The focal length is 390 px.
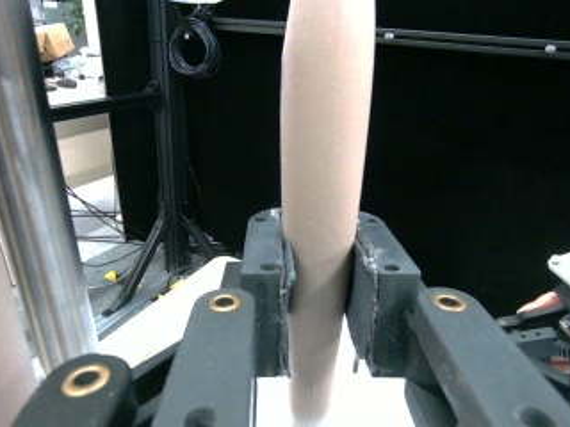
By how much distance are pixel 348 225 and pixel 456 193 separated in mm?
1121

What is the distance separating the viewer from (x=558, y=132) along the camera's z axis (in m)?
0.95

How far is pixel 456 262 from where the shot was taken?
116.8 centimetres

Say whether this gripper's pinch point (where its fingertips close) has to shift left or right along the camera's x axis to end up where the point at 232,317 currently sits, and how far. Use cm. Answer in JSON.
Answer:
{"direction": "left", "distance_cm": 1.8}

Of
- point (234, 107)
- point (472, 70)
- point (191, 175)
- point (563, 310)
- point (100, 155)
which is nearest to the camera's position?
point (563, 310)

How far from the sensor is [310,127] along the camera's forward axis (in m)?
0.08

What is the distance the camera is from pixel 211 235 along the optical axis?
5.198 feet

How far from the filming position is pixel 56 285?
0.11 meters

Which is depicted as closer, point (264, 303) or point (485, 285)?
point (264, 303)

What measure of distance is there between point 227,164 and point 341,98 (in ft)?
4.50

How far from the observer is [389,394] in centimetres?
45.4

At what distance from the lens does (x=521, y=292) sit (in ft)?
3.66

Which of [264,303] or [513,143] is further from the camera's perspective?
[513,143]

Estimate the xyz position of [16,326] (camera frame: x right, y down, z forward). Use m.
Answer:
(-0.046, 0.019, 0.065)

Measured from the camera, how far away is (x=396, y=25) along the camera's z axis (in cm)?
102.6

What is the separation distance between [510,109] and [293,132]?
3.562ft

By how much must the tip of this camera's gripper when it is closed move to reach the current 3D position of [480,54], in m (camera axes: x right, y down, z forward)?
(0.477, -0.404, 0.849)

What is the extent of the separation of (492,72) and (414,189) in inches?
14.36

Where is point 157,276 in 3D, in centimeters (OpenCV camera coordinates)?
(-53.7, 26.7, 161.6)

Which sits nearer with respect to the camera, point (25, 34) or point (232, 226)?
point (25, 34)

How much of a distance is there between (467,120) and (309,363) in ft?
3.52

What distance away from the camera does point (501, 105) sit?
0.98 m

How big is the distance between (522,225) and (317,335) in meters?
1.15

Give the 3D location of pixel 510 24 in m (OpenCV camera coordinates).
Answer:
(0.535, -0.451, 0.916)

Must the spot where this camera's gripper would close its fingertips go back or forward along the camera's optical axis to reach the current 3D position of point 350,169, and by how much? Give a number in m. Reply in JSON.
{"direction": "back", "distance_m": 0.030}

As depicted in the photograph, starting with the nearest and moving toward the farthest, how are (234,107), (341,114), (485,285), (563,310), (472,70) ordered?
(341,114) < (563,310) < (472,70) < (485,285) < (234,107)

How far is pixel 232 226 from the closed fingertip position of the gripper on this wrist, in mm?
1423
